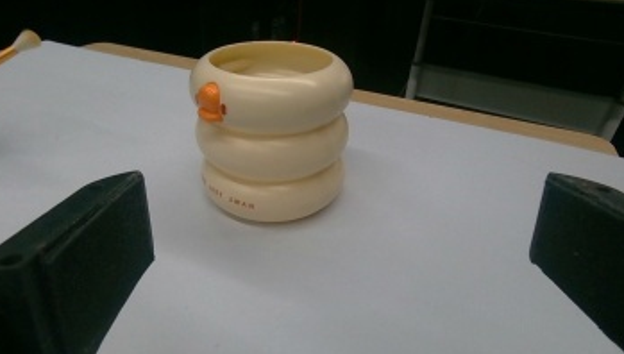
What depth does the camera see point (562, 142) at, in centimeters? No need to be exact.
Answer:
45 cm
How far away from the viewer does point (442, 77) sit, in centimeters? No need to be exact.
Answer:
164 cm
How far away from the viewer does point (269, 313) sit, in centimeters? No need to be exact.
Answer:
20 cm
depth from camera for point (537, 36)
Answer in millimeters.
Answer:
1457 mm
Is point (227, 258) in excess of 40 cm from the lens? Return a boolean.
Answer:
false
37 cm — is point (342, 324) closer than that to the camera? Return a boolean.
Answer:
true
